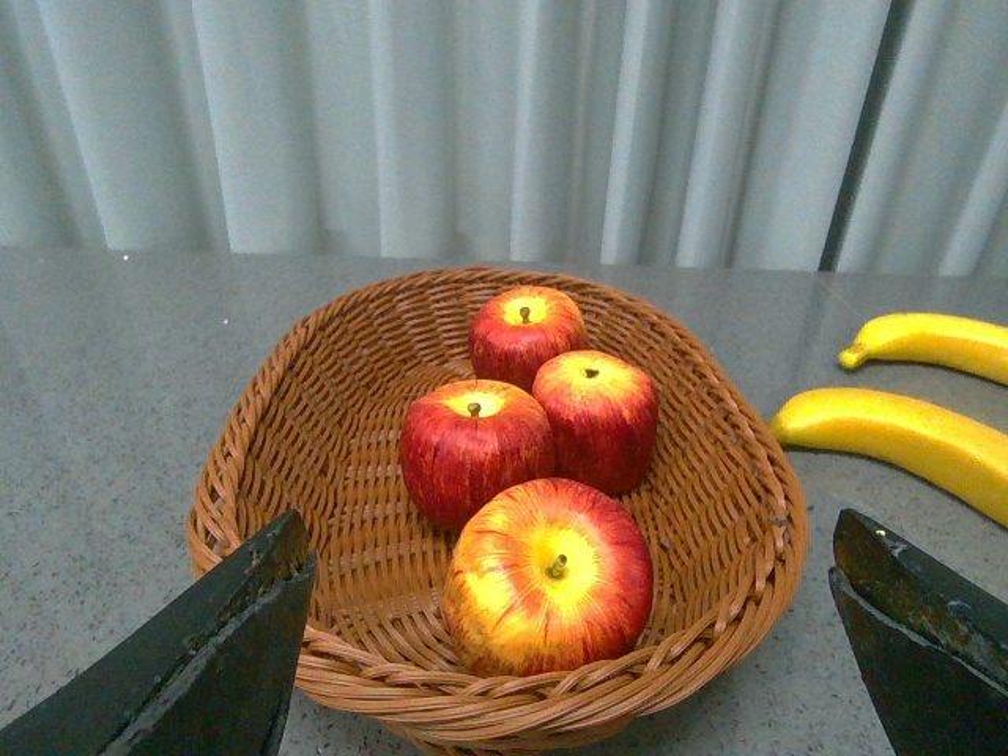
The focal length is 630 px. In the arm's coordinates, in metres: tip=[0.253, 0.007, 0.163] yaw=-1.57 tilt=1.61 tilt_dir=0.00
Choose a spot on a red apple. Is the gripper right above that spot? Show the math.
Red apple: at (529, 323)
Where the gripper would land: below the picture
Gap right in the picture ≈ 0.009 m
Gap up in the picture ≈ 0.250 m
Picture right, in the arm's axes = (cos(yaw), sin(yaw)) = (cos(-1.57), sin(-1.57)) = (0.001, -1.000)
Picture up, in the arm's axes = (-sin(yaw), cos(yaw)) = (1.000, 0.001)
Move = gap right · picture right + gap up · picture up = 0.009 · (0.001, -1.000) + 0.250 · (1.000, 0.001) = (0.250, -0.009) m
Target = tip + move = (0.253, 0.007) + (0.250, -0.009) = (0.503, -0.002) m
Distance to move = √(0.250² + (-0.009)²) = 0.250 m
Lined up (within 0.02 m)? 0.250 ≥ 0.02, so no
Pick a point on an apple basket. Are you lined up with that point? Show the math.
Apple basket: at (306, 444)
Where the gripper would land: below the picture
Gap right in the picture ≈ -0.104 m
Gap up in the picture ≈ 0.189 m
Picture right, in the arm's axes = (cos(yaw), sin(yaw)) = (cos(-1.57), sin(-1.57)) = (0.001, -1.000)
Picture up, in the arm's axes = (-sin(yaw), cos(yaw)) = (1.000, 0.001)
Move = gap right · picture right + gap up · picture up = -0.104 · (0.001, -1.000) + 0.189 · (1.000, 0.001) = (0.189, 0.104) m
Target = tip + move = (0.253, 0.007) + (0.189, 0.104) = (0.442, 0.111) m
Distance to move = √(0.189² + 0.104²) = 0.216 m
Lined up (within 0.02 m)? 0.216 ≥ 0.02, so no
